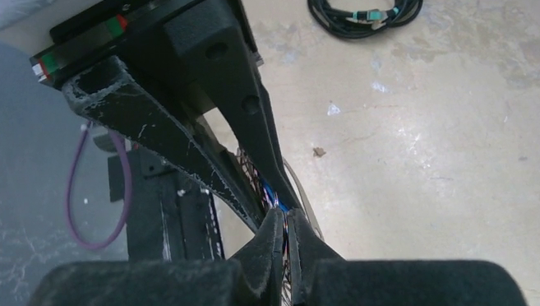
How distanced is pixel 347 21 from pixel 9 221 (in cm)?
52.9

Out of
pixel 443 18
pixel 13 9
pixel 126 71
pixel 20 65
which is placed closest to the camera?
pixel 13 9

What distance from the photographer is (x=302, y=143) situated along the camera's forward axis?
1.512 feet

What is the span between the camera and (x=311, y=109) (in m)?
0.48

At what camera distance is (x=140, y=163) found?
48.2cm

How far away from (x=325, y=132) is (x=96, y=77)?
37.1 cm

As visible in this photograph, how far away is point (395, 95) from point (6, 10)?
454 millimetres

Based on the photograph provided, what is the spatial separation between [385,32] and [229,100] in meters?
0.44

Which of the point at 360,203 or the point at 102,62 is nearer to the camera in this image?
the point at 102,62

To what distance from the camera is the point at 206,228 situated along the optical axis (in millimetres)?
439

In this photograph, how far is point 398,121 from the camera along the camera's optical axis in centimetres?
44.8

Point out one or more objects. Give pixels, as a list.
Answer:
- keys [279, 205]
- coiled black cable [368, 16]

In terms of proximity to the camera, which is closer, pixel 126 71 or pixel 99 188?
pixel 126 71

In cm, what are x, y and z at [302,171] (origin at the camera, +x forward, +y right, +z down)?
(44.6, 4.1, 2.3)

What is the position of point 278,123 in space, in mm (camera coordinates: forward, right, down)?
(478, 12, -39)

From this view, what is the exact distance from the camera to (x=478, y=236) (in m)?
0.38

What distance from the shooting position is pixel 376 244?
0.40 metres

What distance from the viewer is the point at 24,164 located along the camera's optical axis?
1.703 ft
